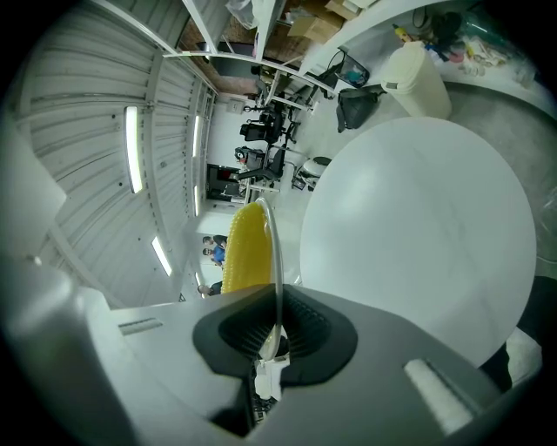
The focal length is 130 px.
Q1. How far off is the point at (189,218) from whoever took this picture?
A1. 4332 mm

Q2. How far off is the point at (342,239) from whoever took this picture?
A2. 271 mm

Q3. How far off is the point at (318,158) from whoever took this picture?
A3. 990 mm

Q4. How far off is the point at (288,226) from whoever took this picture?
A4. 2193 mm

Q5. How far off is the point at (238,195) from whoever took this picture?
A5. 2901 mm

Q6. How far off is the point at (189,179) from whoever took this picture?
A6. 3666 mm

